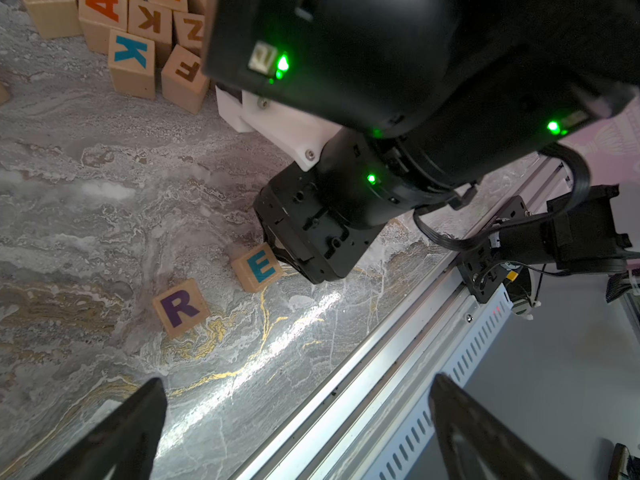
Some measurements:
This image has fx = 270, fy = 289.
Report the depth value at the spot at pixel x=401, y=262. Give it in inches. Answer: Around 13.0 in.
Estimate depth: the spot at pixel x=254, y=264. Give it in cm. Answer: Around 21.1 cm.
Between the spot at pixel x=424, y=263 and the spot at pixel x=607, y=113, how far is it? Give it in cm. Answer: Around 27.7 cm.
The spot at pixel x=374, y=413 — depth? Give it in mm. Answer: Around 282 mm.
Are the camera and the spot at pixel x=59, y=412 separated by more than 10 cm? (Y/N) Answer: Y.
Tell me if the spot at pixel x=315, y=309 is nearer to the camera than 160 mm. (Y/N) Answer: N.
